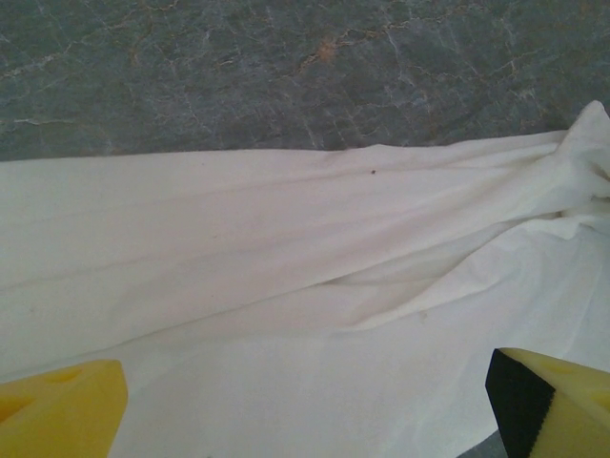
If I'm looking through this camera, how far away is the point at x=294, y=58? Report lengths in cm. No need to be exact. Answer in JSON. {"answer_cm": 24}
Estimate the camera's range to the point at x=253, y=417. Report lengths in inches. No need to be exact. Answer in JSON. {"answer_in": 7}
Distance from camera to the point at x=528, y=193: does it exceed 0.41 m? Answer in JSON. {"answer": false}
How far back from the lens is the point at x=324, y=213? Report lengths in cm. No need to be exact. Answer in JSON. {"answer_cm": 22}
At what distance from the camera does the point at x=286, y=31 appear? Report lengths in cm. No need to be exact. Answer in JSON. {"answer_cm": 24}
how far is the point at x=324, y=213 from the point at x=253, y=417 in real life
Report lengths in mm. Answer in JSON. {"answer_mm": 115}
